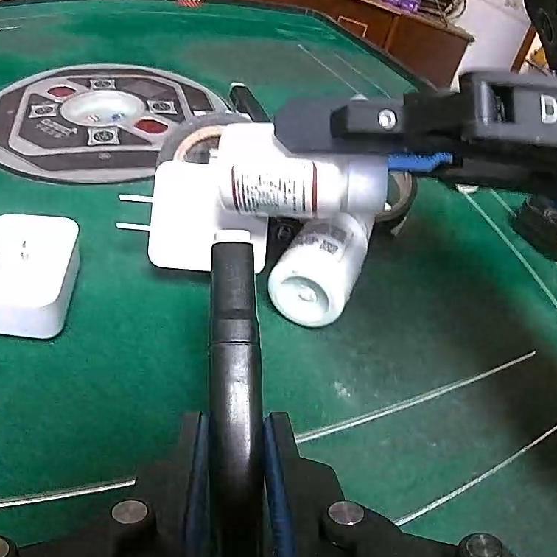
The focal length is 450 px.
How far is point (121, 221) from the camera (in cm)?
22.3
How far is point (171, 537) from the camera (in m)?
0.075
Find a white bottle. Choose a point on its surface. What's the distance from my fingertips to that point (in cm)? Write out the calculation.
Where the fingertips would meet: at (230, 426), depth ≈ 13.1 cm
White bottle: at (313, 278), depth ≈ 18.3 cm
Ahead = object depth - fingertip depth = 18.3 - 13.1 = 5.2 cm
Right of the fingertips ≈ 3.4 cm
Down from the fingertips ≈ -4.7 cm
Distance = √(ahead² + right² + down²) = √(5.2² + 3.4² + (-4.7)²) = 7.8 cm
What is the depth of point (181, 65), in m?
0.380
